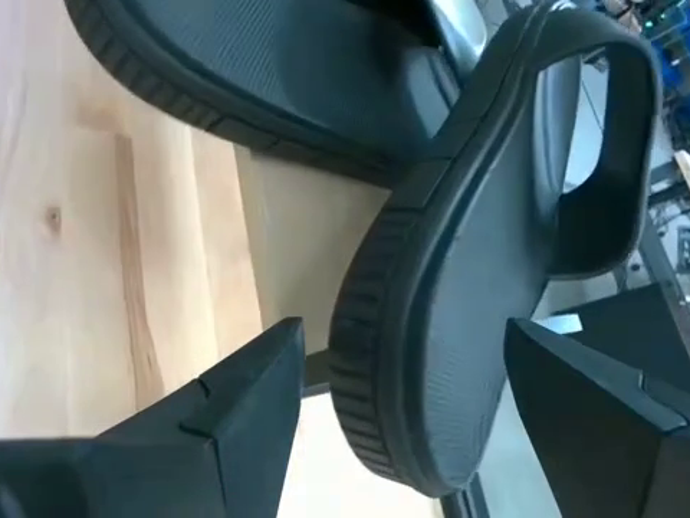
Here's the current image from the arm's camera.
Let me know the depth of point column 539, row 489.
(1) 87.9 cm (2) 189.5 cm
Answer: 2
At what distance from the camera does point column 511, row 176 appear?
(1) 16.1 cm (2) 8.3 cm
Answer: 1
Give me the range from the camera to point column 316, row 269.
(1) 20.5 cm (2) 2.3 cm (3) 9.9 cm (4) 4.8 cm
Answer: 1
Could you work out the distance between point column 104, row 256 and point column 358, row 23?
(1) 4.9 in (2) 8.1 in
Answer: 2
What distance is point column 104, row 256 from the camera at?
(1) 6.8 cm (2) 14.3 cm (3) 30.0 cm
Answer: 3
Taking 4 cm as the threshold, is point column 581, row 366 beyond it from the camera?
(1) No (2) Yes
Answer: 2
